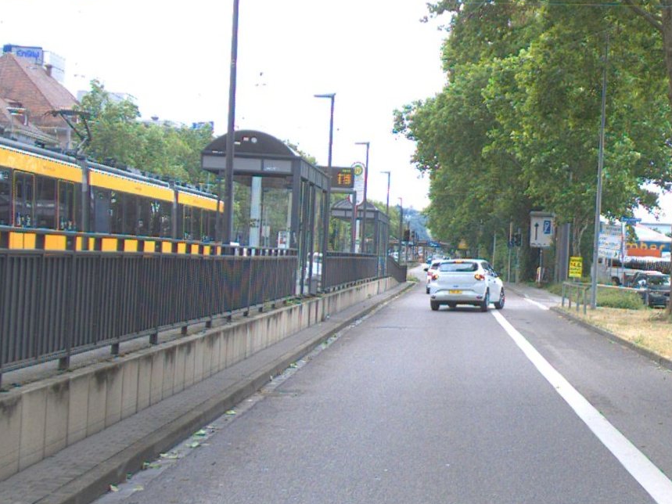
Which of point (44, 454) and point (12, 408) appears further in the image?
point (44, 454)

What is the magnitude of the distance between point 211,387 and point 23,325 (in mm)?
5201

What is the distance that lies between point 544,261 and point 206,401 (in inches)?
2537

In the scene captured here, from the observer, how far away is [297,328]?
22.7 meters

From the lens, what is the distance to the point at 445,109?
7159 centimetres

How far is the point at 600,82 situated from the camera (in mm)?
40809

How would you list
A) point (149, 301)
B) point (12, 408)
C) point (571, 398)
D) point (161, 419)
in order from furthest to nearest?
point (571, 398) > point (149, 301) > point (161, 419) > point (12, 408)

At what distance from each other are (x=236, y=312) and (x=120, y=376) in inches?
246

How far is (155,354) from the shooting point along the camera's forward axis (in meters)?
11.5

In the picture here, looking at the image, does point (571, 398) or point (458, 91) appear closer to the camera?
point (571, 398)

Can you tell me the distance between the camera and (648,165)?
191ft

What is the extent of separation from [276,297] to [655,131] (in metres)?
40.5

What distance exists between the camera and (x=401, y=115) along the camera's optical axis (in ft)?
251

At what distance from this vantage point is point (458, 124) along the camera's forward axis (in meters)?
73.2

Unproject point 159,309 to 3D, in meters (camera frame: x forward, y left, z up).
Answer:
(12.25, 1.65, -0.52)

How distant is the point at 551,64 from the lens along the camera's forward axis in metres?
38.5

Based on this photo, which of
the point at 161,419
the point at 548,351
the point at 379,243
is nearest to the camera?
the point at 161,419

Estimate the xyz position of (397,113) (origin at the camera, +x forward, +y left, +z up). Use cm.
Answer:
(7674, -376, 803)

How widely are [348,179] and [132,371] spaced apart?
93.5 ft

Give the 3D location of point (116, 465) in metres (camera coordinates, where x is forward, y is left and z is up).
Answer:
(8.61, 1.44, -1.35)

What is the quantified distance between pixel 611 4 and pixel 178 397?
25032 millimetres

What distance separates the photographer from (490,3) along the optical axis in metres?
32.7

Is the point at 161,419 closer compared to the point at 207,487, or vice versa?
the point at 207,487
